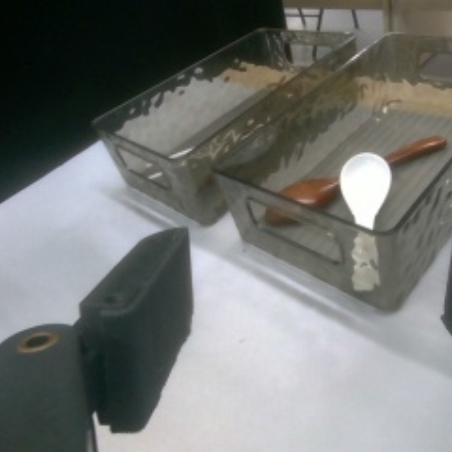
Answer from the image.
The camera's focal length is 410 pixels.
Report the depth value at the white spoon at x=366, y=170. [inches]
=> 13.7
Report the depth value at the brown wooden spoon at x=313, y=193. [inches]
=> 13.8
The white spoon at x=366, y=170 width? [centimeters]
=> 4.2
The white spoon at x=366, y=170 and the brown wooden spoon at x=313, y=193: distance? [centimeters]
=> 4.9
